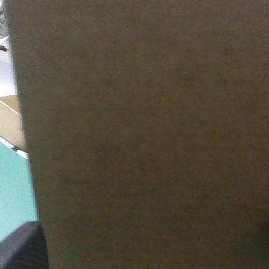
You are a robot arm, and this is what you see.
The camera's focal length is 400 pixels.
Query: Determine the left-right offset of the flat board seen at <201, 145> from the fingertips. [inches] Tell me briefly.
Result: I'd say 0.4 inches right.
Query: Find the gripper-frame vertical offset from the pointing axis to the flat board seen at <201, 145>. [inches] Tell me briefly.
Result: 1.2 inches up relative to the gripper axis.
